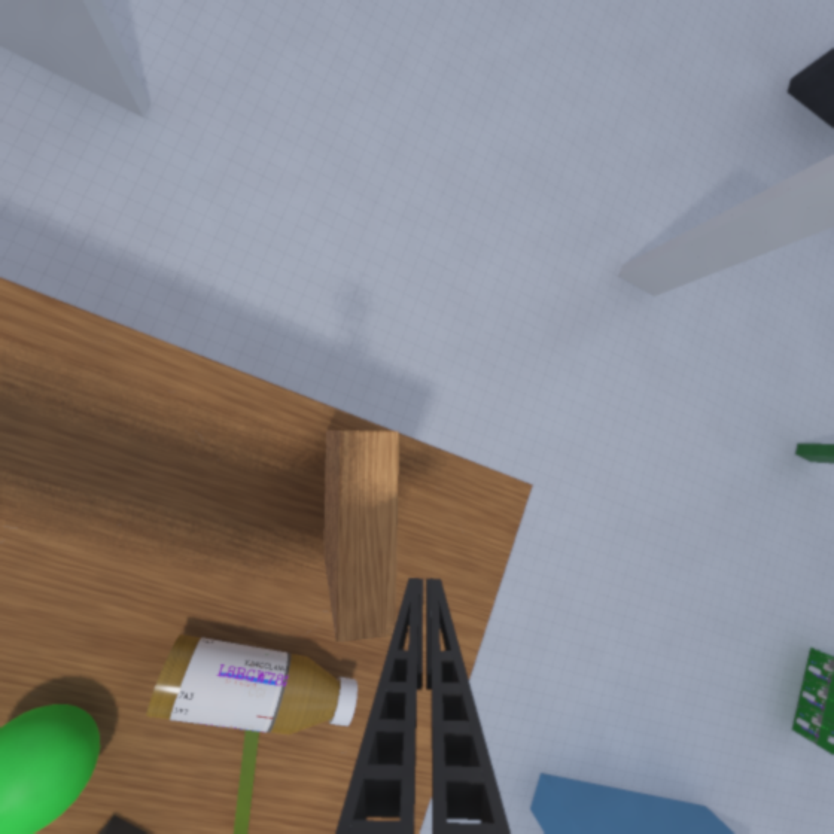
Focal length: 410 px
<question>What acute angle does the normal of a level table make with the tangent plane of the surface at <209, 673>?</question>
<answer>52 deg.</answer>
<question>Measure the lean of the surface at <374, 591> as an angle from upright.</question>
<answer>90 deg.</answer>
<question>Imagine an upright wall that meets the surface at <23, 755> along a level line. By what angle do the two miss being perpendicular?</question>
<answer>48 deg.</answer>
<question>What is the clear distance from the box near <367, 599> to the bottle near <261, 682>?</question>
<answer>72 mm.</answer>
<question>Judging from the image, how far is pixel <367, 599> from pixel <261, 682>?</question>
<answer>151 mm.</answer>
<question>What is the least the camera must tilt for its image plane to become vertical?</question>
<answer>75 deg.</answer>
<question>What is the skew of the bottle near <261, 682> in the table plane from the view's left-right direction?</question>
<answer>18 deg.</answer>
